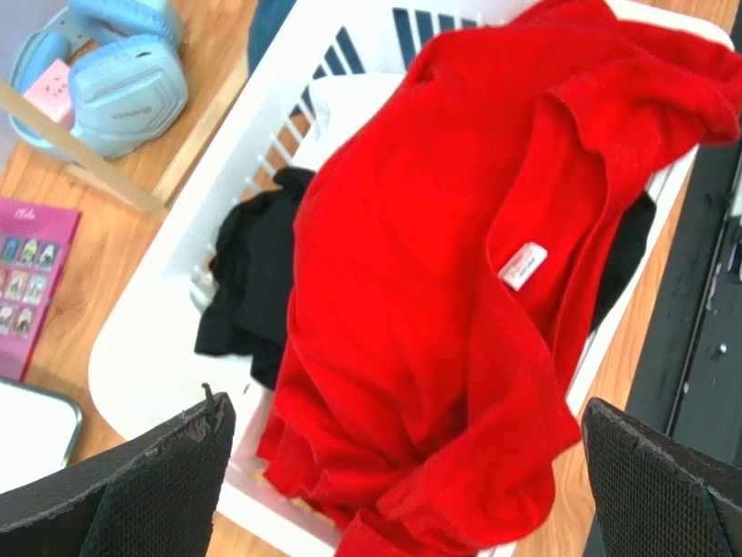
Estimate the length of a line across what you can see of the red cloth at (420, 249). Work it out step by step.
Actual span ~ 17.4 cm
Edges: (308, 193), (587, 334)
Apparent span = sqrt((587 - 308)**2 + (334 - 193)**2) = 313 px
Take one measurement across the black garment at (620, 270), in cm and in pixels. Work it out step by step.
Actual span ~ 7.1 cm
Edges: (607, 315), (645, 192)
Apparent span = sqrt((645 - 607)**2 + (315 - 192)**2) = 129 px
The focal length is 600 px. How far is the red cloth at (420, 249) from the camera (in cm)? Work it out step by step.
Depth = focal length * actual span / apparent span = 600 * 17.4 / 313 = 33.4 cm
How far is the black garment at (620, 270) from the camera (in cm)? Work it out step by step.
Depth = focal length * actual span / apparent span = 600 * 7.1 / 129 = 33.0 cm
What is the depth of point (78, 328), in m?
0.597
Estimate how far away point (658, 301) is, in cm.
50.6
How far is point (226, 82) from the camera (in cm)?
58.8
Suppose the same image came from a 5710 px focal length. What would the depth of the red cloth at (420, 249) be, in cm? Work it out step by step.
Depth = focal length * actual span / apparent span = 5710 * 17.4 / 313 = 317.4 cm
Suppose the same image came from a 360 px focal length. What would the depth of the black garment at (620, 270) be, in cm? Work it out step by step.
Depth = focal length * actual span / apparent span = 360 * 7.1 / 129 = 19.8 cm
